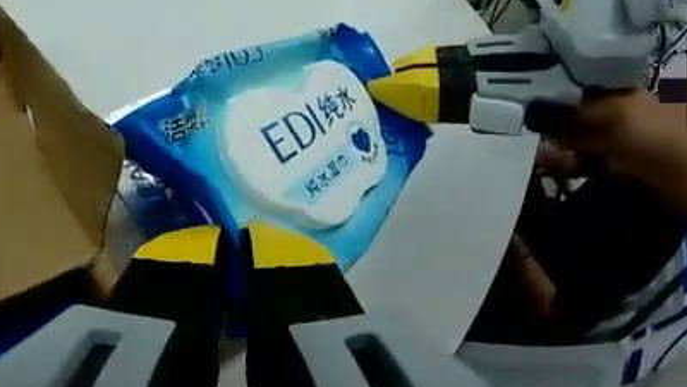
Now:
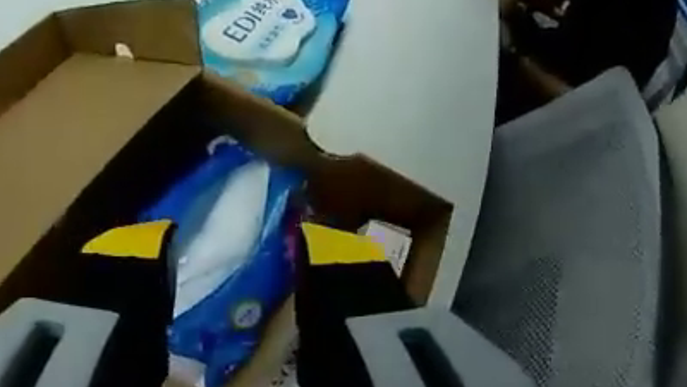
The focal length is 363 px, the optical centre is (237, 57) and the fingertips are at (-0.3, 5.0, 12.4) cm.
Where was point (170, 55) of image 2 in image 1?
[71, 192]
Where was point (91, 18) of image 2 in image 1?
[13, 44]
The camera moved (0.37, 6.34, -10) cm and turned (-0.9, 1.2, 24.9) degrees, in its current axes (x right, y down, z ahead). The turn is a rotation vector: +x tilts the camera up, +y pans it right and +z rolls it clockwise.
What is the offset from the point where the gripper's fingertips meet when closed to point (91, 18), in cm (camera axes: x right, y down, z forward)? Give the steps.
Same point in image 1: (13, 44)
Lens distortion: too large to triangulate
Depth ≈ 24.4 cm
Right of the camera ≈ -10.4 cm
Down from the camera ≈ -2.9 cm
From the fingertips = (right, down, depth) - fingertips = (-10.4, -2.9, 24.4) - (-0.3, 5.0, 12.4) = (-10.1, -7.9, 12.0) cm
Would the fingertips close on that exact spot? no
